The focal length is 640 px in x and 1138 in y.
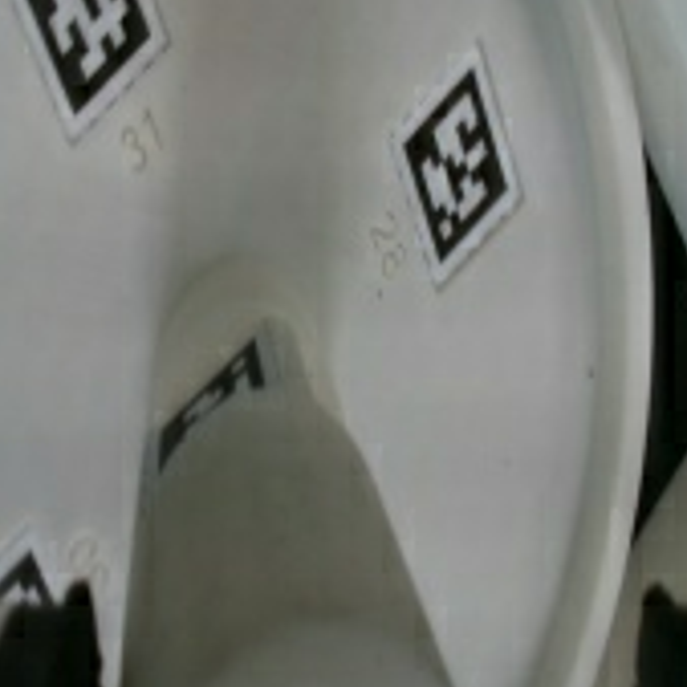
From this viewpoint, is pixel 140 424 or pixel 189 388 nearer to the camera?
pixel 189 388

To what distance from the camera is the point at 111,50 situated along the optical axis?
13.5 cm

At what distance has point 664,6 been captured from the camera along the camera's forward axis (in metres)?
0.131

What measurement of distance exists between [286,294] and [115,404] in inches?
1.63

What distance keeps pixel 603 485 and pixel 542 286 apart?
32 mm

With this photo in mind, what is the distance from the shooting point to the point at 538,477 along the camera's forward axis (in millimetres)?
170

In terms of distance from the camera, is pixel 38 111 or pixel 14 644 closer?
pixel 14 644

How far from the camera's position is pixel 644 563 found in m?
0.181

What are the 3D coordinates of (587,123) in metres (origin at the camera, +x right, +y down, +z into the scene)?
(0.057, -0.029, 0.152)

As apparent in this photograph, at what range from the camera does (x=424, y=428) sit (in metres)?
0.162

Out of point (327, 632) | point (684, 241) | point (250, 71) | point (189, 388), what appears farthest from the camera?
point (684, 241)

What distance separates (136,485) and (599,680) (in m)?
0.123

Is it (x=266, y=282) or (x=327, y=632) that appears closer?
(x=327, y=632)

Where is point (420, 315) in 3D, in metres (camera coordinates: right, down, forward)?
(0.019, -0.004, 0.157)

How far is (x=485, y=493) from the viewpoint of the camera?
168mm

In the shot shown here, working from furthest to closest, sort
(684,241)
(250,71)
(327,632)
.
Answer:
(684,241) > (250,71) > (327,632)

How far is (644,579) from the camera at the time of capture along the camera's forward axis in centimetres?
17.9

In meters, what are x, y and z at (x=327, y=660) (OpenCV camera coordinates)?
(-0.002, 0.017, 0.061)

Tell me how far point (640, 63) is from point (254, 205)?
0.088 m

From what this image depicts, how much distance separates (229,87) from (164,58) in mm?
14

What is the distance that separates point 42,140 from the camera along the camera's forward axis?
0.442 ft

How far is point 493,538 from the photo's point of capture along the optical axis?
0.171 metres

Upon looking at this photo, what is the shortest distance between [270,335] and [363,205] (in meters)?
0.041
